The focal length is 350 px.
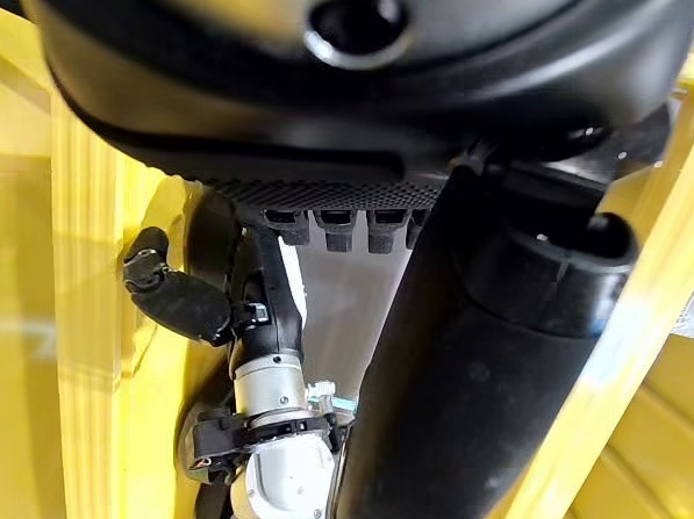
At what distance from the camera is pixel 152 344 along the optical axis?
32.0cm

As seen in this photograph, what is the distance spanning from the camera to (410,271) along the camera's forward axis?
6.7cm

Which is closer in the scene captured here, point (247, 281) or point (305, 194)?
point (305, 194)

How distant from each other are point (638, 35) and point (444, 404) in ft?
0.20

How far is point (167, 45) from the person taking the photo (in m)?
0.04

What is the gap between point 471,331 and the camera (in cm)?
5.8

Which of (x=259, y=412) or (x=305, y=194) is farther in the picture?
(x=259, y=412)

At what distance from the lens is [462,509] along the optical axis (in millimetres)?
73

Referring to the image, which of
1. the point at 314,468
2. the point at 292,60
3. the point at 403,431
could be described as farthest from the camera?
the point at 314,468

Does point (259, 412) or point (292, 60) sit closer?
point (292, 60)

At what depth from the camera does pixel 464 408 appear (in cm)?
6.3

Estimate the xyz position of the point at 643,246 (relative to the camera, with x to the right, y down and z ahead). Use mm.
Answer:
(212, -9, 240)

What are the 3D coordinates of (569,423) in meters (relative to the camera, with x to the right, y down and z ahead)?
(0.186, 0.137, 0.277)

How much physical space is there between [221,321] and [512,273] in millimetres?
247

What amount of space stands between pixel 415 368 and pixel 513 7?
5.4cm

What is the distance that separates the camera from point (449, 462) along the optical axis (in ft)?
0.22

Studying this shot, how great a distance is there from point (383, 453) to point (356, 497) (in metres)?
0.02

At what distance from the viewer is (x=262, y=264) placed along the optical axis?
29.8 centimetres

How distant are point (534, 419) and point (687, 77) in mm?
277

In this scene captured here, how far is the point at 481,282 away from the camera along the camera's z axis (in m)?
0.06

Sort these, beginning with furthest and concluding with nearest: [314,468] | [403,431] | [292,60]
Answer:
[314,468] → [403,431] → [292,60]

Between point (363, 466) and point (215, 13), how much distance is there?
0.288 feet

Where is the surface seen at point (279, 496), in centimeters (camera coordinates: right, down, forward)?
(-4.5, 15.9, 23.2)
